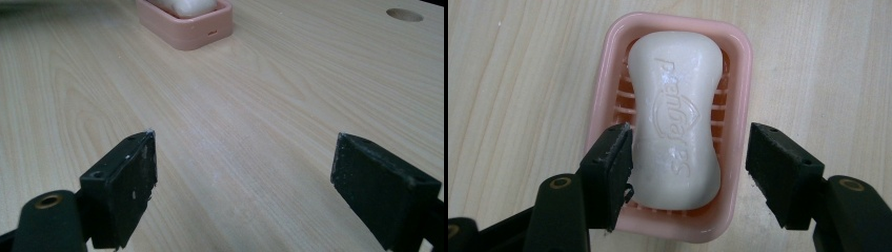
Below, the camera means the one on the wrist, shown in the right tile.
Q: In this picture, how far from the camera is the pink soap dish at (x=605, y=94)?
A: 13.2 centimeters
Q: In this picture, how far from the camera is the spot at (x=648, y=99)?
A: 11.1 centimeters
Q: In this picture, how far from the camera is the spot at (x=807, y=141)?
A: 15.4 centimeters
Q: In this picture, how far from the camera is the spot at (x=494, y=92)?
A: 16.7 centimeters
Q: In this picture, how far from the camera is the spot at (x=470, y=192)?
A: 16.2 centimeters
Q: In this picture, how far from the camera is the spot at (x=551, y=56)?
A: 16.5 centimeters
